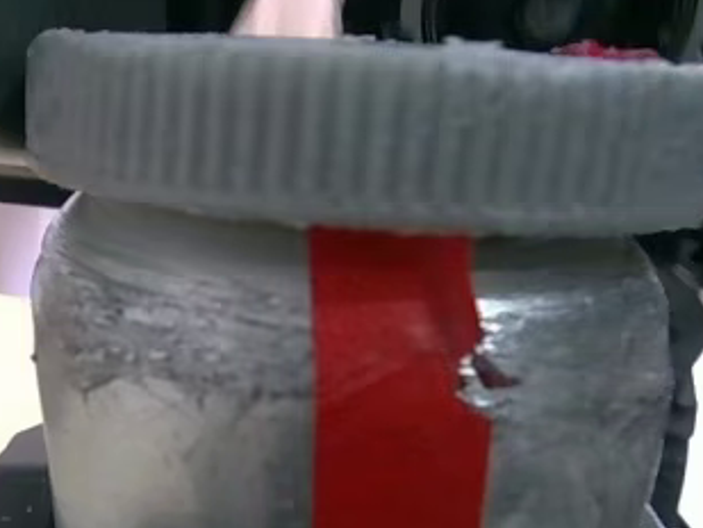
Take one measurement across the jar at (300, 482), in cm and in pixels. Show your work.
Real size ≈ 4.2 cm
Edge pixels: (51, 482), (651, 482)
Size in pixels = 651 − 51 = 600 px
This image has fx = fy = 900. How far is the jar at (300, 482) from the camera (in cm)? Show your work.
Depth = focal length × real size / size in pixels = 900 × 4.2 / 600 = 6.3 cm
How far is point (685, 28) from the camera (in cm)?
10.7
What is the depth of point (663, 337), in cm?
6.2
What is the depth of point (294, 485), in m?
0.06
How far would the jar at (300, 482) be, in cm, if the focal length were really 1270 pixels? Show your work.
Depth = focal length × real size / size in pixels = 1270 × 4.2 / 600 = 8.9 cm
